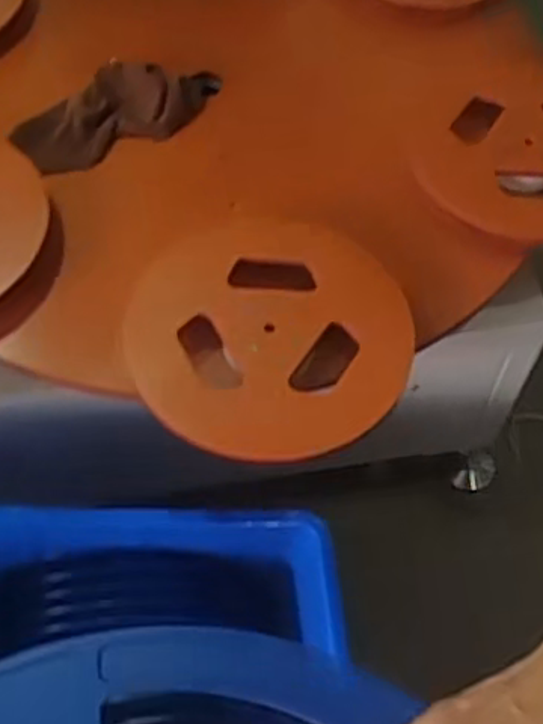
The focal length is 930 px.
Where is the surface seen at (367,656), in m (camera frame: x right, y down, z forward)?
(0.132, 0.406, 1.300)

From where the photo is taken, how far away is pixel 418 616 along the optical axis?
1.322 m

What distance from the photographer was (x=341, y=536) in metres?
1.316

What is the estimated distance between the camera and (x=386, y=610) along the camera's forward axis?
1317 mm

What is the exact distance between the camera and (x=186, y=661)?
1.297ft

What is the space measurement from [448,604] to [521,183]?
63.4cm

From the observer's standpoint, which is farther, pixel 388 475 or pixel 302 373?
pixel 388 475

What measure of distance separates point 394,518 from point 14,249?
67.3 centimetres

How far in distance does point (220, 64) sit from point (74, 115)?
0.185 meters

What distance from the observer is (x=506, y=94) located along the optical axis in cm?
104.7

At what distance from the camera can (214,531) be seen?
92.1 cm

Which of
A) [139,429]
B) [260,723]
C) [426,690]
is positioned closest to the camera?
[260,723]

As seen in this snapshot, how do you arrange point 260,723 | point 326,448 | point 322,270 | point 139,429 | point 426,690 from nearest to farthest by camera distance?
point 260,723 → point 326,448 → point 322,270 → point 139,429 → point 426,690

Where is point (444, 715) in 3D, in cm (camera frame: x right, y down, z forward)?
(6.0, 12.2, 32.6)

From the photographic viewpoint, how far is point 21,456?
1094 millimetres

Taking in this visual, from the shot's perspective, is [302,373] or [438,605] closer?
[302,373]

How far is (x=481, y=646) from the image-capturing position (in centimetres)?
132.4

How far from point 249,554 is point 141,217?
387 mm

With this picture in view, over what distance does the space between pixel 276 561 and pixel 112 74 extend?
1.870ft

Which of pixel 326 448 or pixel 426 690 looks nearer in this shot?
pixel 326 448

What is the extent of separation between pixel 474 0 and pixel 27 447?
2.542 ft

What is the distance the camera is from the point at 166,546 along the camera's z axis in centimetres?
94.3

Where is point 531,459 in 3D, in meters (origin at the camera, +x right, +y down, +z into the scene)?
(0.376, 0.140, 1.353)
